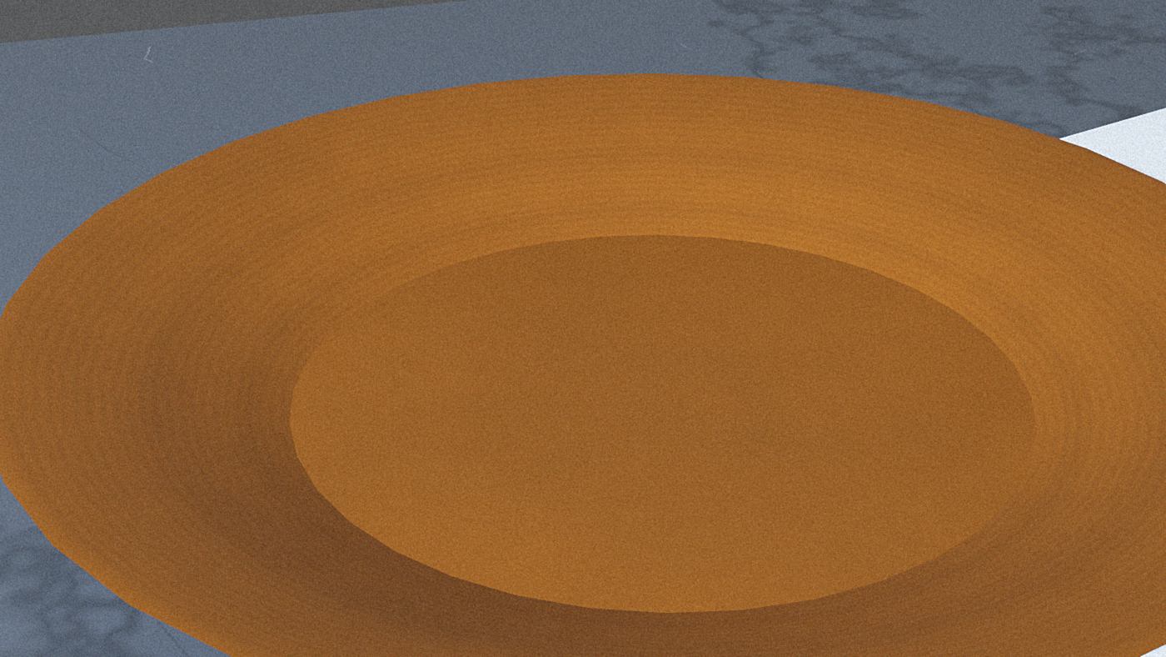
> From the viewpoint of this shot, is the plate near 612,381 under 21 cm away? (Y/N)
N
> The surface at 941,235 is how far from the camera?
36.3 cm
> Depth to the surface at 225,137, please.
42.8 cm
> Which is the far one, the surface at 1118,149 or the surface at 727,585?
the surface at 1118,149
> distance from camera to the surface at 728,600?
27.4 cm
